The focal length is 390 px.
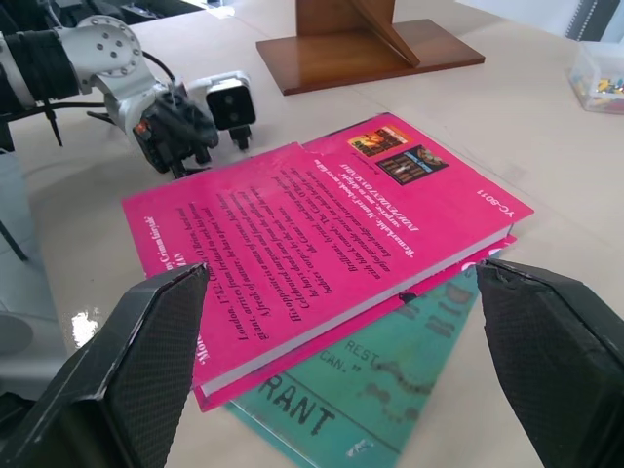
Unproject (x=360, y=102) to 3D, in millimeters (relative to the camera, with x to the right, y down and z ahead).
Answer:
(62, -154, 450)

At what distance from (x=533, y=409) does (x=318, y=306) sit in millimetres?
141

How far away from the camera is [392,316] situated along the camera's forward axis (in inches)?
9.22

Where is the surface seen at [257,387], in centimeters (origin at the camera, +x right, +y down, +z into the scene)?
(-2.7, 8.4, 21.3)

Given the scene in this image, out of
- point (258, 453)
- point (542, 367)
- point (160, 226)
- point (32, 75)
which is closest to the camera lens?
point (542, 367)

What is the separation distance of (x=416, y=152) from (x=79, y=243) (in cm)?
28.5

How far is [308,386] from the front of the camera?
21.0 centimetres

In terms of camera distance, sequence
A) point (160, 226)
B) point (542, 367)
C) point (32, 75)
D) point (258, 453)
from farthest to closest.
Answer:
point (32, 75) → point (160, 226) → point (258, 453) → point (542, 367)

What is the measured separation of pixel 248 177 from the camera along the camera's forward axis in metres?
0.287

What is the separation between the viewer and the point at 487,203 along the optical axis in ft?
0.859

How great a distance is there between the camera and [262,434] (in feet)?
0.653

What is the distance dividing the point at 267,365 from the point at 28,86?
12.38 inches

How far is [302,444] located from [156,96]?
288mm

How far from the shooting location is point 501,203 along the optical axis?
26.1 cm

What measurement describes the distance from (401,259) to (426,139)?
133 millimetres

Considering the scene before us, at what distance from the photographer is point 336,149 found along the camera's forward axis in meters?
0.310

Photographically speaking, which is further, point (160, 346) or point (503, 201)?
point (503, 201)

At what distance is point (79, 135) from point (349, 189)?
0.331 metres

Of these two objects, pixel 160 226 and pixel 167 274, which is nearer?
pixel 167 274

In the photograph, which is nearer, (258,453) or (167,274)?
(167,274)

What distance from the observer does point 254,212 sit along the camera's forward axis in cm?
26.1

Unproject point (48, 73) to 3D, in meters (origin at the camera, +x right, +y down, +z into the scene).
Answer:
(-0.221, -0.138, 0.326)

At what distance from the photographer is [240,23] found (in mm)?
633
